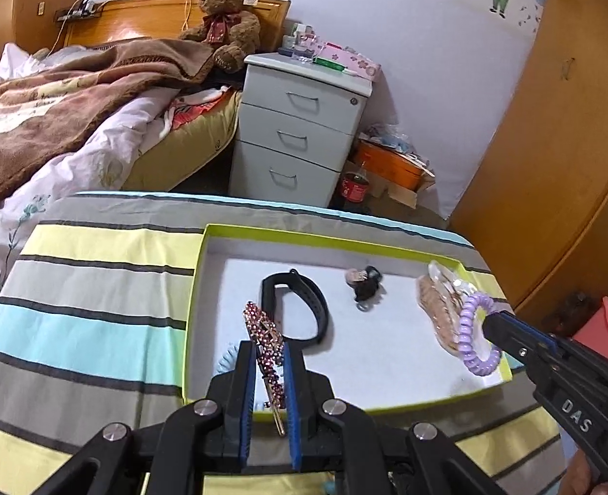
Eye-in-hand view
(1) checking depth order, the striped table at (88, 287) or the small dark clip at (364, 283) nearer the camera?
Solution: the striped table
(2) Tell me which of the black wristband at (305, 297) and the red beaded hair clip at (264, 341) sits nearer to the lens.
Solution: the red beaded hair clip
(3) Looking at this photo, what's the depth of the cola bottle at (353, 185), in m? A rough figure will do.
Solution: approx. 1.11 meters
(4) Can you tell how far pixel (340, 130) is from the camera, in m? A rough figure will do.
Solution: approx. 0.90 meters
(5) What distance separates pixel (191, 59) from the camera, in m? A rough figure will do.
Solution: approx. 0.85 meters
